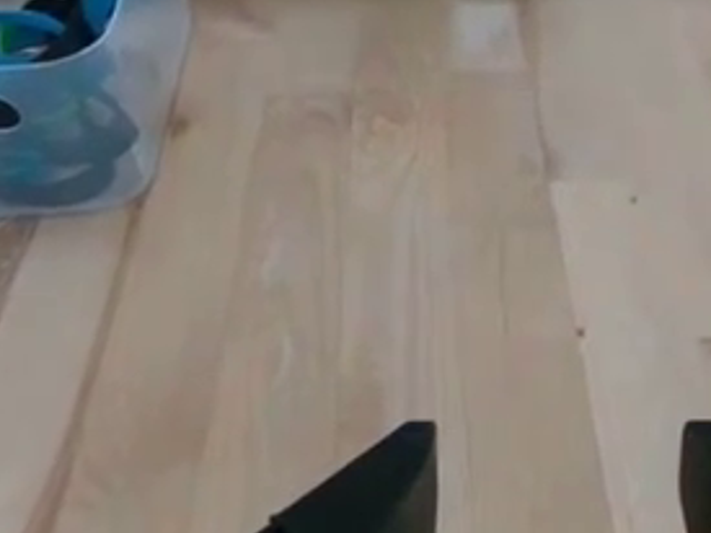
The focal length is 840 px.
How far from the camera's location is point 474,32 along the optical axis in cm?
47.9

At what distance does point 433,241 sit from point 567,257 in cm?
5.9

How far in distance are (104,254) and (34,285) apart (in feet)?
0.10

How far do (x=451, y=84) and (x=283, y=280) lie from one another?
15.6 cm

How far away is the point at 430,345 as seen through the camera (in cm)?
32.6

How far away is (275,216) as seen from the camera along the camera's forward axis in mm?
388

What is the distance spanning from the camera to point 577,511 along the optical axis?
0.880 ft

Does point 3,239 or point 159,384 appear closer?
point 159,384

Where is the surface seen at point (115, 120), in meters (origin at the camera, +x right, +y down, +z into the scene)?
(-0.101, -0.062, 0.381)

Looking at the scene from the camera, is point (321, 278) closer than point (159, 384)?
No

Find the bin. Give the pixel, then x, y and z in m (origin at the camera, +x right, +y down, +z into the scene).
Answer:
(122, 37), at (-0.097, -0.097, 0.379)

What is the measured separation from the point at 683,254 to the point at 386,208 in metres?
0.13

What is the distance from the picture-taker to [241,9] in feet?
1.71

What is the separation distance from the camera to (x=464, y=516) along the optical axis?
0.27 metres

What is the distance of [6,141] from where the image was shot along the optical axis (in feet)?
1.23

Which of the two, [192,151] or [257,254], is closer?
[257,254]

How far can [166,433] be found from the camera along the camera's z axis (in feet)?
1.03

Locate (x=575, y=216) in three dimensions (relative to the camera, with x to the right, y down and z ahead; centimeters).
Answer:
(9.9, -2.2, 36.6)
